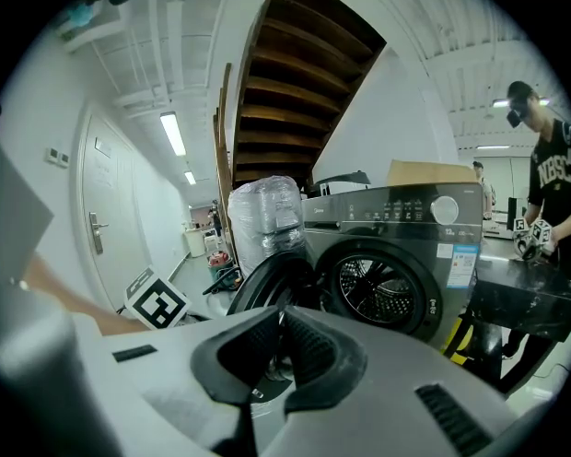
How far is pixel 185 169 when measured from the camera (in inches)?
125.55

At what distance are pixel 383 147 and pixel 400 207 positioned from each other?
53.45 inches

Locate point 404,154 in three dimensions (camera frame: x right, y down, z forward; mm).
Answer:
(1121, -715, 1003)

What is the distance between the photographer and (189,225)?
3.692 metres

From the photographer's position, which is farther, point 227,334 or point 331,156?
point 331,156

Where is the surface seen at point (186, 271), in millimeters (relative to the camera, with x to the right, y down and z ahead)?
(-1943, 820, 2318)

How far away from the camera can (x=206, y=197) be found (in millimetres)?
3870

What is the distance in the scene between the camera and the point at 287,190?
107.4cm

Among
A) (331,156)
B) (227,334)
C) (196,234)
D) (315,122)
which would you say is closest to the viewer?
(227,334)

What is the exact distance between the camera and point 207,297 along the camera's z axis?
1425 mm

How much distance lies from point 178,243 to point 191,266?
67.6 centimetres

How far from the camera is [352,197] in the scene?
0.393 meters

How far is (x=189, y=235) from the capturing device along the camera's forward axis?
3257 millimetres

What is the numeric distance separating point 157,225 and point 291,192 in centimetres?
227.3

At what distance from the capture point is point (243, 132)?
1.267 meters

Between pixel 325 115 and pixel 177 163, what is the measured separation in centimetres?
339.0

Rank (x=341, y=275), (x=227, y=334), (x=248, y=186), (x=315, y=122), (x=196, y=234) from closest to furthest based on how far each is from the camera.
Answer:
(x=227, y=334), (x=341, y=275), (x=248, y=186), (x=315, y=122), (x=196, y=234)

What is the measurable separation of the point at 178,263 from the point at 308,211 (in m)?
3.068

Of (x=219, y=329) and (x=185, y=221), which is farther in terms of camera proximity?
(x=185, y=221)

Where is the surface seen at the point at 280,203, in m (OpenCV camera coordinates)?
(-0.038, -0.190, 1.036)

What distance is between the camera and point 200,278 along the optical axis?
1.959 m

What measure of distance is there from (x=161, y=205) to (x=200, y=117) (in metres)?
1.715

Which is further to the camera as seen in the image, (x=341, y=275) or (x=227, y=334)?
(x=341, y=275)
